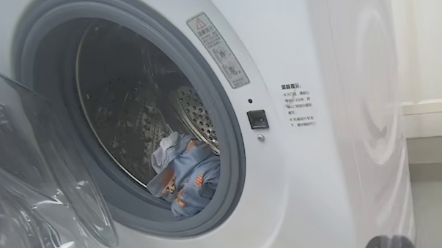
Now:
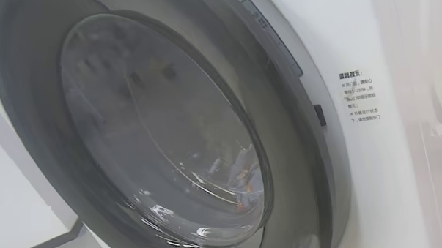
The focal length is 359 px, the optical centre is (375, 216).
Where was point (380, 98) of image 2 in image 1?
[315, 107]
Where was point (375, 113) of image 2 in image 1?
[311, 120]
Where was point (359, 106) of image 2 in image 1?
[298, 113]
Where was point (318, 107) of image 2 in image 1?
[260, 111]
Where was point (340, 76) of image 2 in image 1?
[282, 87]
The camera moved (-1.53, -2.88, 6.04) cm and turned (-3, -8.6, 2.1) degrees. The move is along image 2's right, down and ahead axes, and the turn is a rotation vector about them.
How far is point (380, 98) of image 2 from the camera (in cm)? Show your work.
Same point in image 1: (315, 107)
Lens distortion: small
Without the rotation = (315, 107) rotated by (3, 8.6, -2.1) degrees = (365, 89)
Disparity in x = 365 - 380 = -15 px
Pixels from centre = 365 - 375 = -10 px
Depth = (focal length × move right - pixels from centre × move ahead) / disparity = (359 × (-1.53) - (-10) × 6.04) / (-15) = (-549.27 - (-60.4)) / (-15) = -488.87 / (-15) = 32.6 cm
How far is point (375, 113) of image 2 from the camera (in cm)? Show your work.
Same point in image 1: (311, 120)
Lens distortion: small
Without the rotation = (311, 120) rotated by (3, 8.6, -2.1) degrees = (361, 103)
Disparity in x = 361 - 375 = -14 px
Pixels from centre = 361 - 375 = -14 px
Depth = (focal length × move right - pixels from centre × move ahead) / disparity = (359 × (-1.53) - (-14) × 6.04) / (-14) = (-549.27 - (-84.56)) / (-14) = -464.71 / (-14) = 33.2 cm
